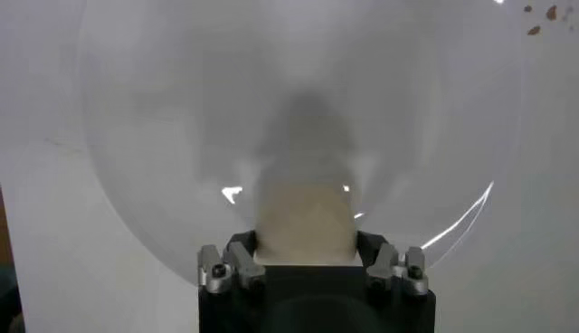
How far does pixel (149,204) lie from the point of view of this shot, in mm?
Around 236 mm.
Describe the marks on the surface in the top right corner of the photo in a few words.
small reddish-brown spots
Depth reading at the spot at pixel (303,222), in mm?
Around 224 mm.
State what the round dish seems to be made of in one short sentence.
It seems to be made of a smooth, glossy material such as glazed ceramic or plastic.
Am I right that pixel (308,291) is closer to the camera than pixel (443,101), or not? (Y/N)
Y.
Camera-to-pixel (200,244) range, in mm?
Around 244 mm.
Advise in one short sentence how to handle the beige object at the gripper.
Grip it gently from both sides and avoid squeezing harder than needed, in case it is soft.
